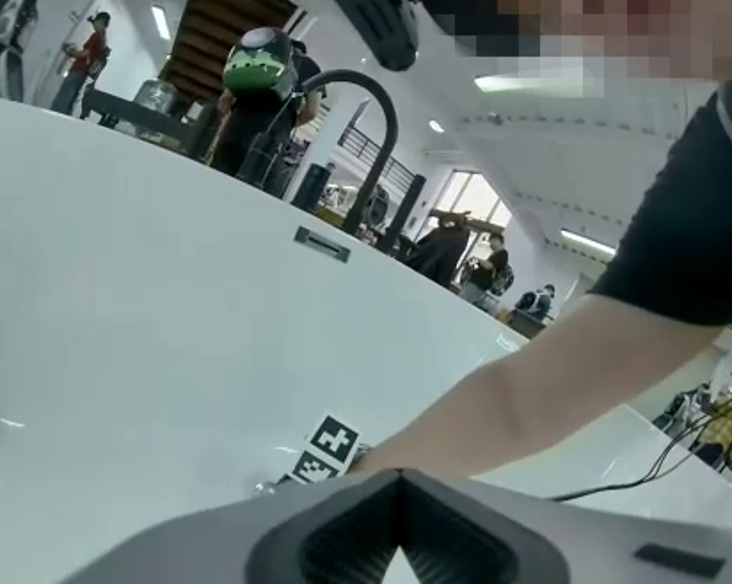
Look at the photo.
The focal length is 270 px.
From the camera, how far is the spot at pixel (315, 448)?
32.0 cm.
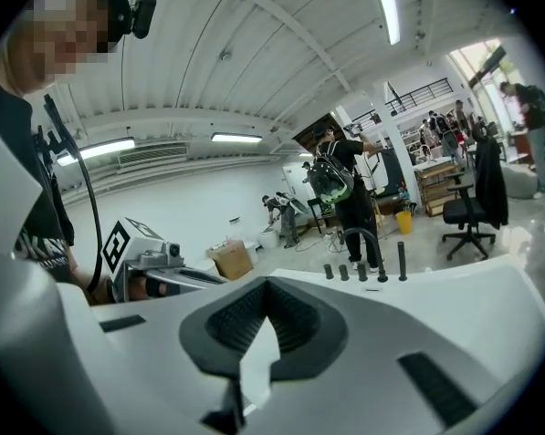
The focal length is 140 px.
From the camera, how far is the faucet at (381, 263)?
52.8 cm.
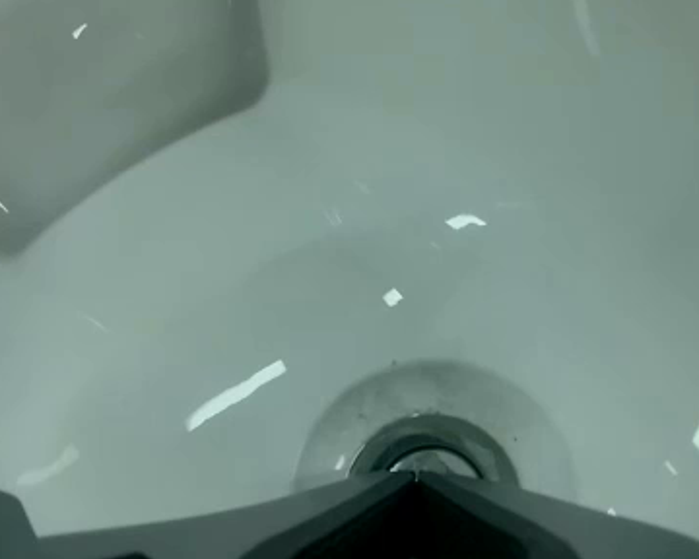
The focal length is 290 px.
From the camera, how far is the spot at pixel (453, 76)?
31.8 cm.
